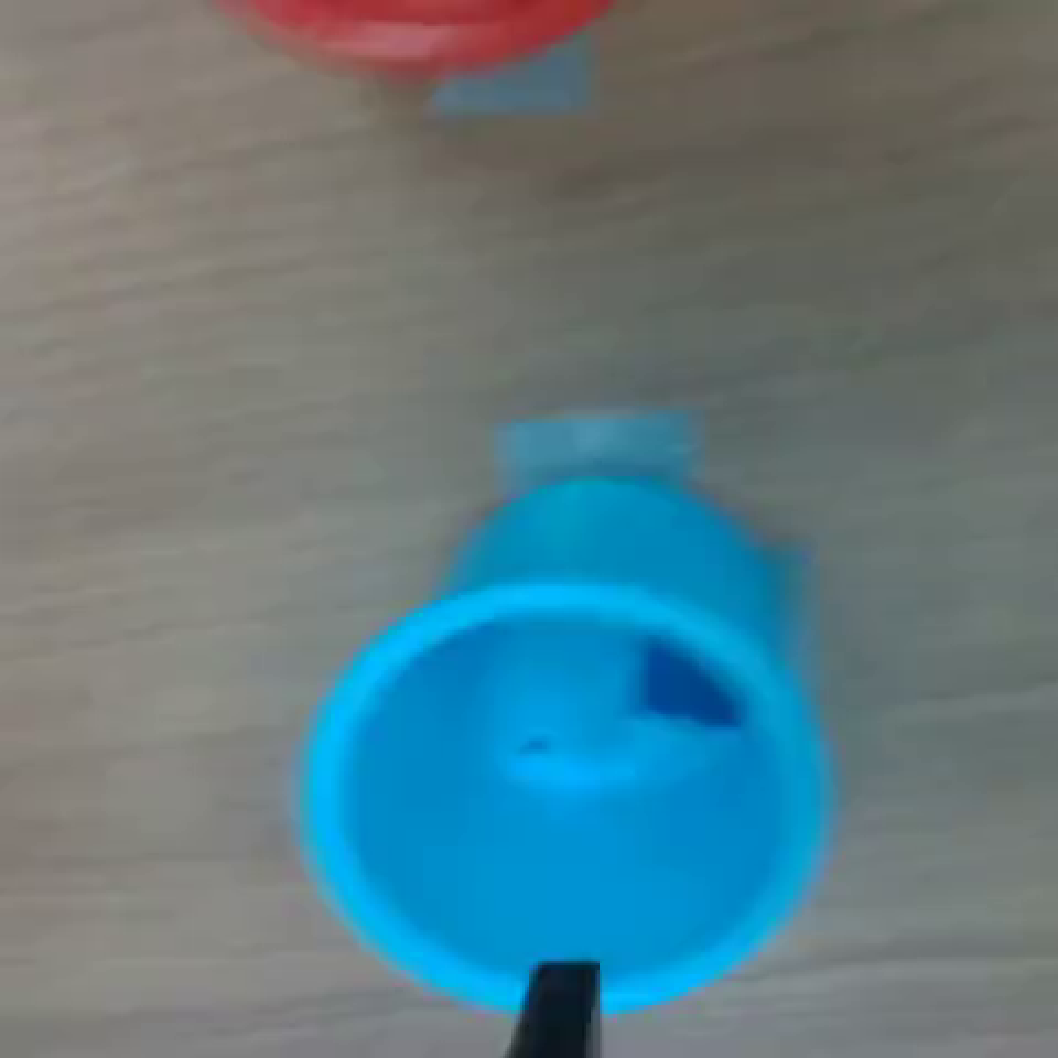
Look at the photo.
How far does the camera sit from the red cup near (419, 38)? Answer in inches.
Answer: Roughly 8 inches.
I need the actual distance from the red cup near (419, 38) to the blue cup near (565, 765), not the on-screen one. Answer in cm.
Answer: Just about 19 centimeters.
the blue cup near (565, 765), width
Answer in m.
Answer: Best guess: 0.09 meters.
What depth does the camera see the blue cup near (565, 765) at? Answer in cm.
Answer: It's about 34 centimeters away.
